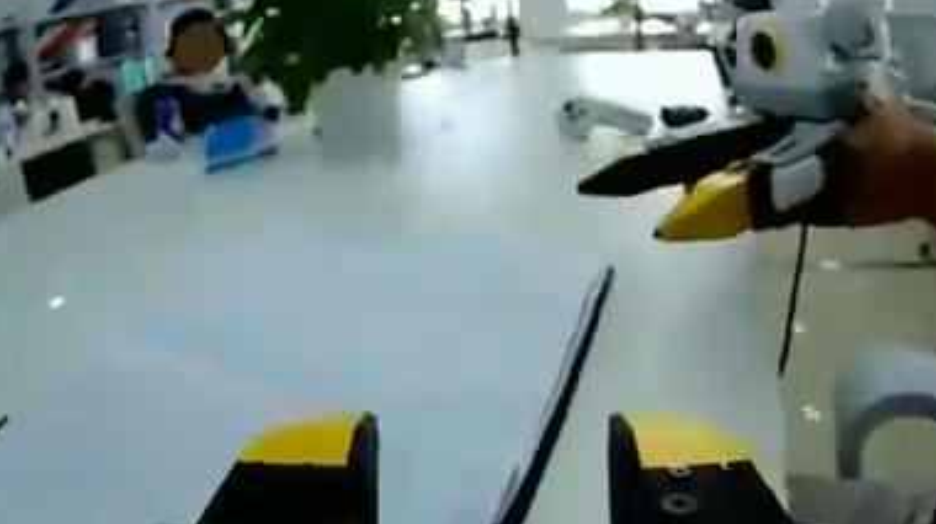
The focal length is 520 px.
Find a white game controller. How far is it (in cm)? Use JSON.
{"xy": [585, 114], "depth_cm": 68.0}
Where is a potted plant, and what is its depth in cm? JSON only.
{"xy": [331, 28], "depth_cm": 68.6}
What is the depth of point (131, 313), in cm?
34.7
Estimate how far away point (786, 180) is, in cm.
22.5
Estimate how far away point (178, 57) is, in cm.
161.7
